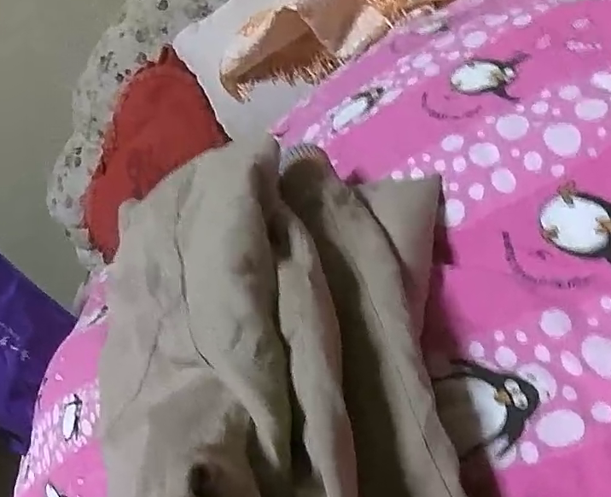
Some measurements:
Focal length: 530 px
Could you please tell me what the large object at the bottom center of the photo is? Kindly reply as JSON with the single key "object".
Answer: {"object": "beige garment or cloth"}
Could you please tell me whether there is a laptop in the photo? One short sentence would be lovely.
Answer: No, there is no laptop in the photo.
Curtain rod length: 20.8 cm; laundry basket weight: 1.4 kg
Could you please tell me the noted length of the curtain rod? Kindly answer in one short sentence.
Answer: The curtain rod's noted length is 20.8 cm.
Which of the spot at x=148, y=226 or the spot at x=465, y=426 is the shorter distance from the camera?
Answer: The spot at x=465, y=426.
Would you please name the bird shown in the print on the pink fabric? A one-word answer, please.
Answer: Penguin
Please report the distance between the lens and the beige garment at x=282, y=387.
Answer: Approximately 18.2 cm.
